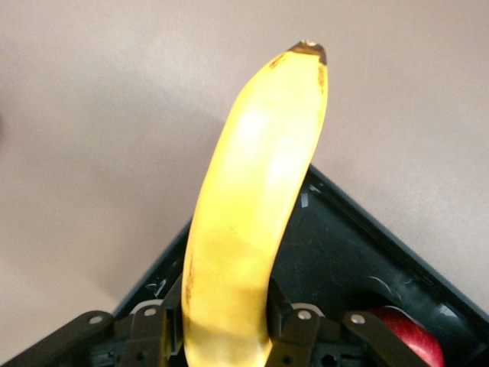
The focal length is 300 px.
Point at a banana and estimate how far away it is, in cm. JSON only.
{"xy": [267, 143], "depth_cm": 10.1}
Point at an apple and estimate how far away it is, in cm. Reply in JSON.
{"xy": [408, 330], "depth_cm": 26.6}
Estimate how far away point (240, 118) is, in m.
0.104
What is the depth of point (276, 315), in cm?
12.5
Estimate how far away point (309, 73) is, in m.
0.102
